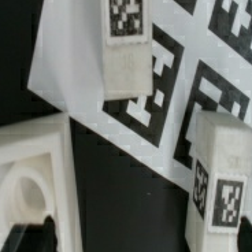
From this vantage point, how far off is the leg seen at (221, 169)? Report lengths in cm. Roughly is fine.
14 centimetres

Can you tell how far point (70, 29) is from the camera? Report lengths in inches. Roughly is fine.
6 inches

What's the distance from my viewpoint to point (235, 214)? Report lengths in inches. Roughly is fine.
6 inches

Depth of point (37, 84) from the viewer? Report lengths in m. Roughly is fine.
0.16 metres

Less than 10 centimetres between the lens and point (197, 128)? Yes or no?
no

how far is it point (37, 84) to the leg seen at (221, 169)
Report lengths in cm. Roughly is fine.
13 centimetres

